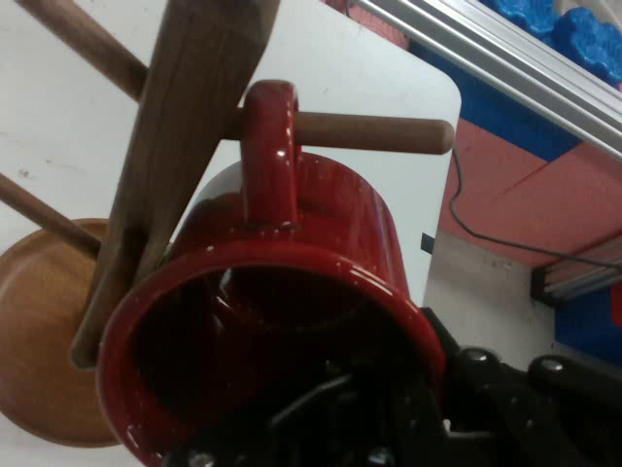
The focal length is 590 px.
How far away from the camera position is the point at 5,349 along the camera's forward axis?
36.7cm

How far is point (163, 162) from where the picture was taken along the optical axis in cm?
17.3

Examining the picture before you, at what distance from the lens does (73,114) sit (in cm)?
46.1

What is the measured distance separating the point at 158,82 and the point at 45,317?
0.946 feet

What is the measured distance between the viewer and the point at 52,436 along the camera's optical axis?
1.187ft

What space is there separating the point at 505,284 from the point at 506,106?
0.52 m

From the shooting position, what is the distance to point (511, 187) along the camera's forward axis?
1.15 m

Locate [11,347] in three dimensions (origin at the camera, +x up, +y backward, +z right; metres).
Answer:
(-0.072, -0.369, -0.187)

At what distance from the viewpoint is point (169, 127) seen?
0.521 ft

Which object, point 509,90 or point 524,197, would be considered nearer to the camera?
point 509,90

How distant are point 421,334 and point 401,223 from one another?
419 mm

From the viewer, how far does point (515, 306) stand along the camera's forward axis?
134.3 cm

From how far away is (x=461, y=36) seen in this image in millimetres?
800

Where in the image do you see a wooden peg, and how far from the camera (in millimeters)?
(379, 131), 154 millimeters

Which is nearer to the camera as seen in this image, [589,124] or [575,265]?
[589,124]

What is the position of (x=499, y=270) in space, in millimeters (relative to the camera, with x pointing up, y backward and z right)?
(-88, -1366, 433)

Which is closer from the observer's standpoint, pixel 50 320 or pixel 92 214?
pixel 50 320

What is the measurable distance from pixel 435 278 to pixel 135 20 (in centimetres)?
91.9
